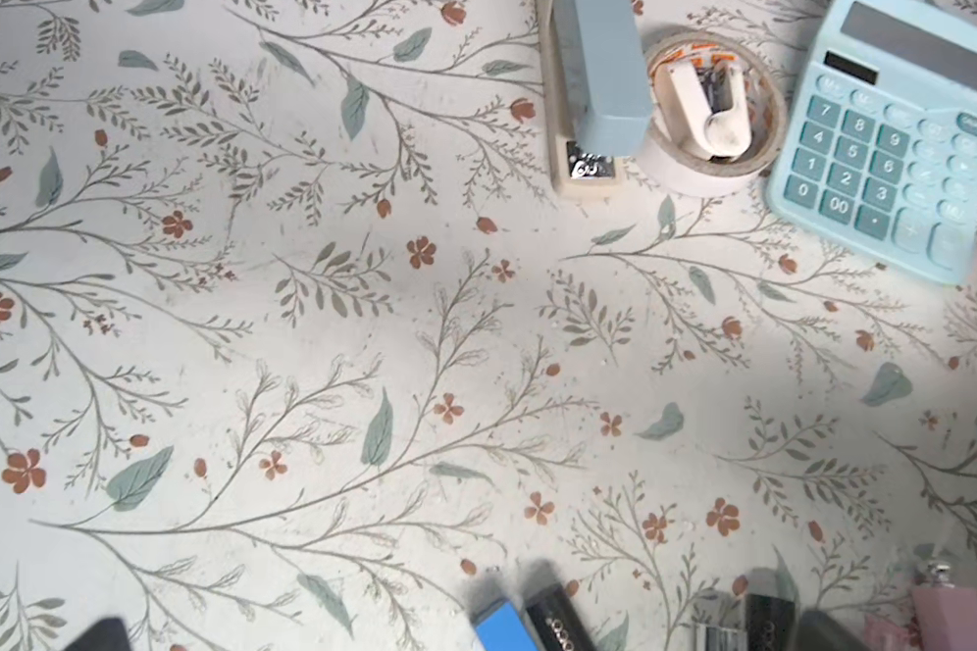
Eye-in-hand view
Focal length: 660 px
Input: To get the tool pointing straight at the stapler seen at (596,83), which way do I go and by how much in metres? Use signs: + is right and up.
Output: (0.070, 0.019)
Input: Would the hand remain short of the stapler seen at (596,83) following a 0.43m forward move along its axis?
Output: no
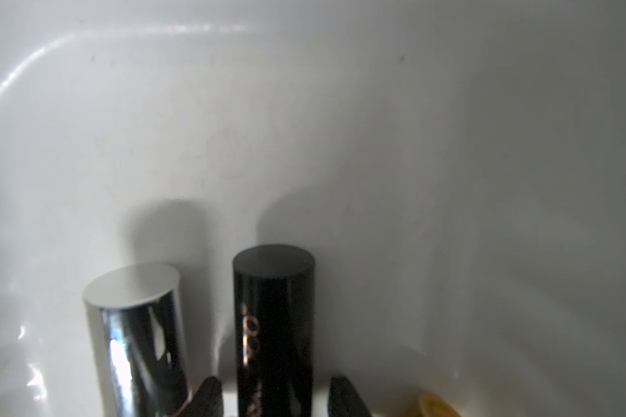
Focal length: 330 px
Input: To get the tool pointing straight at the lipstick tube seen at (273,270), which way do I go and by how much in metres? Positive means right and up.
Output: (-0.002, 0.043)
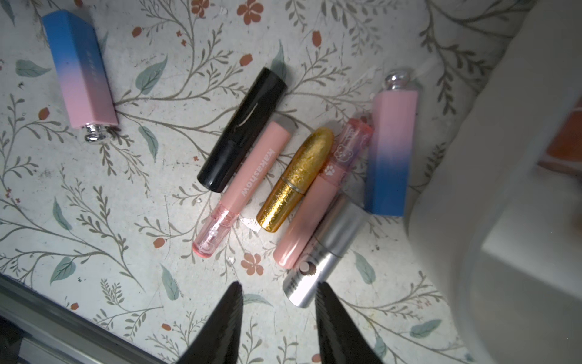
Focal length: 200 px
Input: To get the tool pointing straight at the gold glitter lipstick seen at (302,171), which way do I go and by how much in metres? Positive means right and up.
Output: (0.012, 0.032)
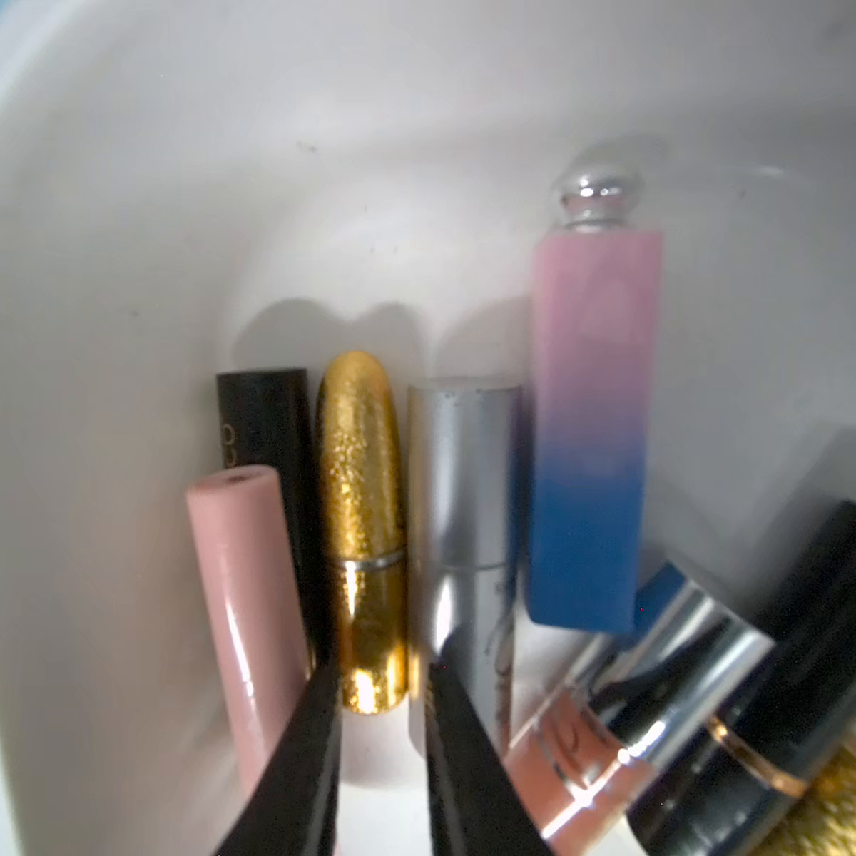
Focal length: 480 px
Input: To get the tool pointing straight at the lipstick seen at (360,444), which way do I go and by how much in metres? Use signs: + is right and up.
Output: (-0.007, 0.041)
